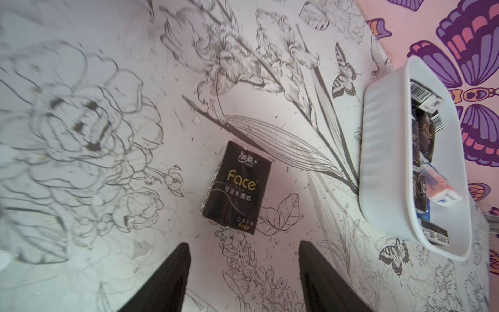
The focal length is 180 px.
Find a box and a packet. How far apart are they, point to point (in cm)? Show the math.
Box: at (383, 162), depth ≈ 22.1 cm
Packet: at (236, 188), depth ≈ 14.4 cm
Offset in the image plane ≈ 18.3 cm
Depth offset = 22.1 - 14.4 = 7.7 cm
Total distance = √(offset in the image plane² + depth offset²) = √(18.3² + 7.7²) = 19.9 cm
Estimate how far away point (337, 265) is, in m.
0.210
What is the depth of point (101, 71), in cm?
13.5
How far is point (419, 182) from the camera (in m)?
0.226
